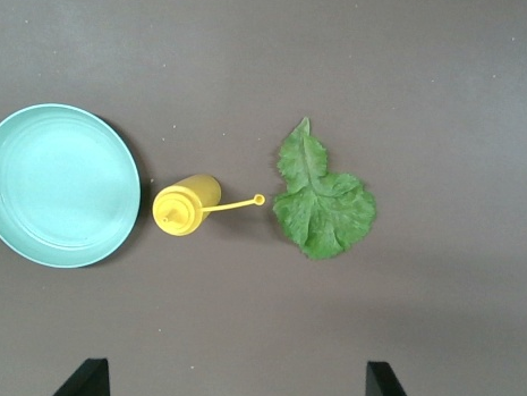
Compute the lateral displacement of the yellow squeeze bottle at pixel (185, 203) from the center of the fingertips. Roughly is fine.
left by 64 millimetres
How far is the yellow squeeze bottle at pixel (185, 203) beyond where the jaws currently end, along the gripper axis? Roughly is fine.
239 millimetres
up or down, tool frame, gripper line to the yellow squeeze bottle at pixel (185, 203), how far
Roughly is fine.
up by 40 millimetres
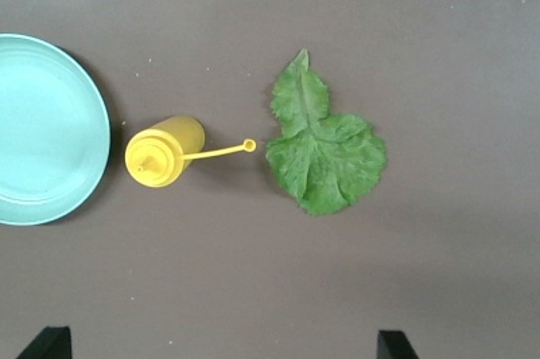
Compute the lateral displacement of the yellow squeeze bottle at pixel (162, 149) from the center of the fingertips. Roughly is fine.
left by 65 millimetres
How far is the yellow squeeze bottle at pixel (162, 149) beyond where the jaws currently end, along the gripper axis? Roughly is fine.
245 millimetres
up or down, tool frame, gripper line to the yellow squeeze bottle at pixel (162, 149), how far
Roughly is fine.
up by 34 millimetres
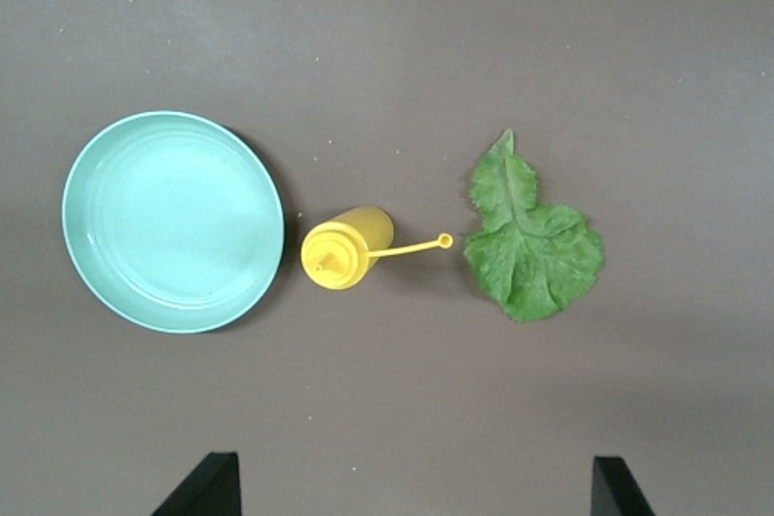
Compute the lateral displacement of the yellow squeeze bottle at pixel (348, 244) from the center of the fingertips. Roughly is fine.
left by 62 millimetres
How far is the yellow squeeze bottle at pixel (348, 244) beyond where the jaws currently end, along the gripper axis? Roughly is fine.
244 millimetres
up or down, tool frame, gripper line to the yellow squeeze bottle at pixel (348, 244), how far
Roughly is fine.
up by 36 millimetres
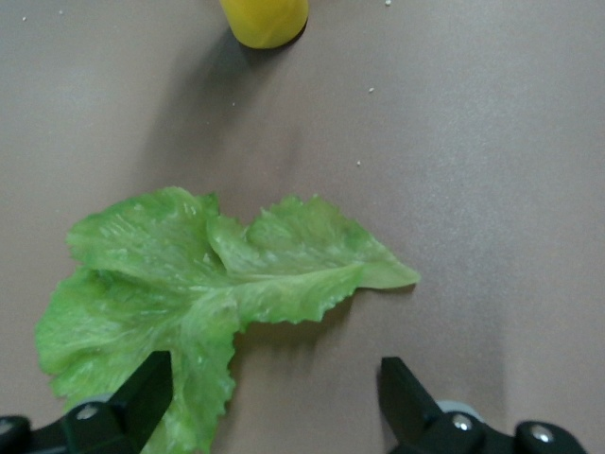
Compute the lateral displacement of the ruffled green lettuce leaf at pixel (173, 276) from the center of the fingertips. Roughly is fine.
left by 46 millimetres
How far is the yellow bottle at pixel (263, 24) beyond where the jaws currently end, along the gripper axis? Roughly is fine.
50 millimetres
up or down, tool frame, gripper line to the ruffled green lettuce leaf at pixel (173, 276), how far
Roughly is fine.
up by 39 millimetres
